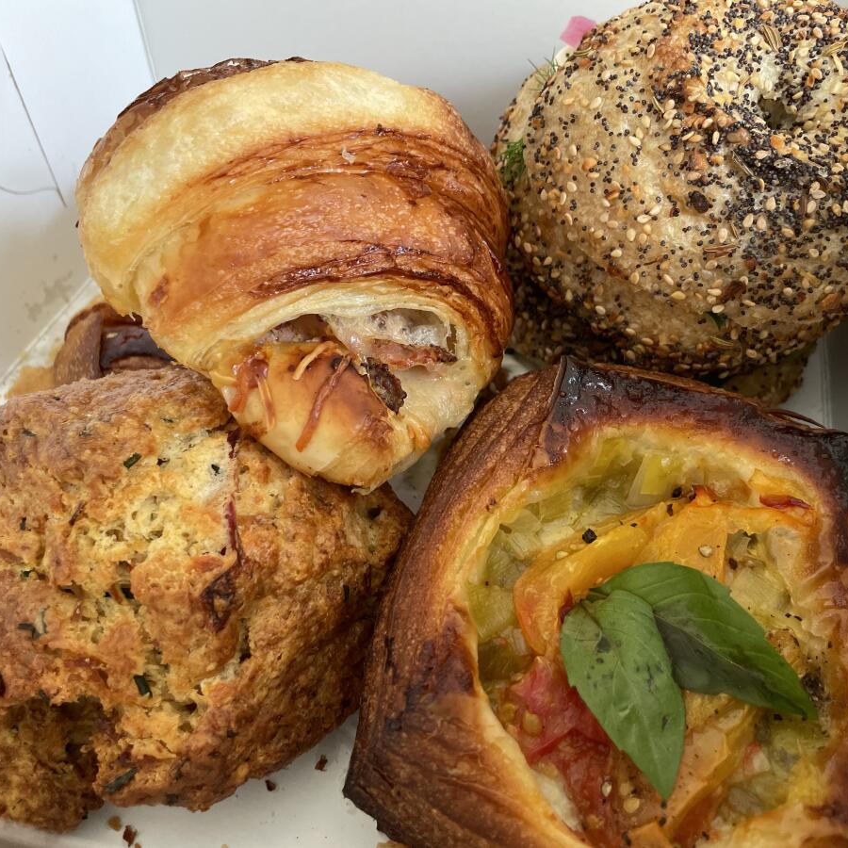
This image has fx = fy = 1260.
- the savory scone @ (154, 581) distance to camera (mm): 245
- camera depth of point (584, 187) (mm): 288
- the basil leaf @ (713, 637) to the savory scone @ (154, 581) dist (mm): 108
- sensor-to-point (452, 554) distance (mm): 250
